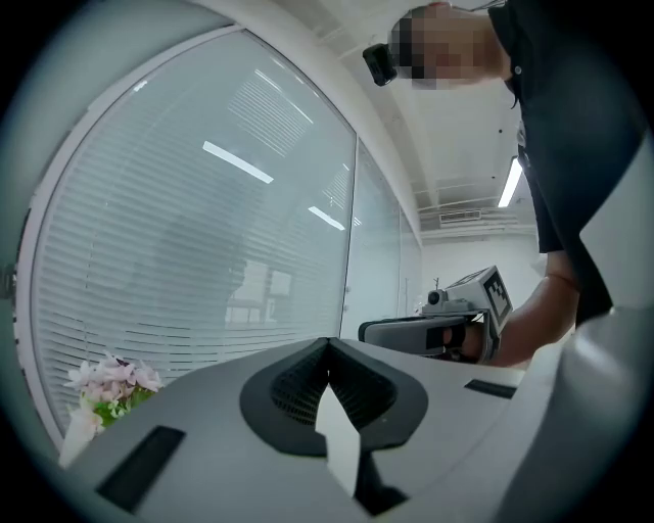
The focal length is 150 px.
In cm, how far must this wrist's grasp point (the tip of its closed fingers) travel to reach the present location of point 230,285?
39.3

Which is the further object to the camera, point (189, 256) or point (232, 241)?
point (232, 241)

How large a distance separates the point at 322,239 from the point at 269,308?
0.368 metres

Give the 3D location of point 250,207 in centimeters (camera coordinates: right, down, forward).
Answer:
(-23.6, -17.1, 43.6)

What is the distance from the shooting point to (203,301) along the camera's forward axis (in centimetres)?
33.1

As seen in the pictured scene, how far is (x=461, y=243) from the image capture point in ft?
8.490

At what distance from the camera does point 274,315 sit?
1.612 ft

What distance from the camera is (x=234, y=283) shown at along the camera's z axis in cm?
39.8

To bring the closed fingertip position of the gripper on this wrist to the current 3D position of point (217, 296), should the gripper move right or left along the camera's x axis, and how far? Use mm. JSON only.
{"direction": "left", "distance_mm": 302}

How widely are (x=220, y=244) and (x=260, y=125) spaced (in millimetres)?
470

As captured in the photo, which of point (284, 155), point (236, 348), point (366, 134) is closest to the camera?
point (236, 348)

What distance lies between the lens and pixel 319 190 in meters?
0.676

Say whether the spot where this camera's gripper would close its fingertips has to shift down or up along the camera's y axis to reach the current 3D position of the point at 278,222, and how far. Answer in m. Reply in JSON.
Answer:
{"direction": "up", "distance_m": 0.195}

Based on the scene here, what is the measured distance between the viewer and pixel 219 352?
0.344 meters

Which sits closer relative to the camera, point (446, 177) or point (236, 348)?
point (236, 348)

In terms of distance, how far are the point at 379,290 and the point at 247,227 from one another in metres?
1.006

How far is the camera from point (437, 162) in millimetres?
1955

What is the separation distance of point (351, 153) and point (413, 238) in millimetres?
1885

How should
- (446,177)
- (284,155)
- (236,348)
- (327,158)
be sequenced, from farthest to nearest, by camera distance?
(446,177) → (327,158) → (284,155) → (236,348)

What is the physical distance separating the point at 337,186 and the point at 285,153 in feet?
1.122

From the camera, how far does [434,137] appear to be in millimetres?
1570

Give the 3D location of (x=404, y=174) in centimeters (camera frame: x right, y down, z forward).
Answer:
(129.7, -149.7, 223.1)

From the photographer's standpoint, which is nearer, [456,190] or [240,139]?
[240,139]

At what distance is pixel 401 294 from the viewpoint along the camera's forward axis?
1.594 meters

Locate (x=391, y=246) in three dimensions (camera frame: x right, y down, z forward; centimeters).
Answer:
(61.6, -15.4, 139.7)

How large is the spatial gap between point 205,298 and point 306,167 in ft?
2.059

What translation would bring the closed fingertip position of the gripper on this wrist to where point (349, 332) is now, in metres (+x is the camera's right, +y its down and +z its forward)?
(0.118, 0.330, 0.690)
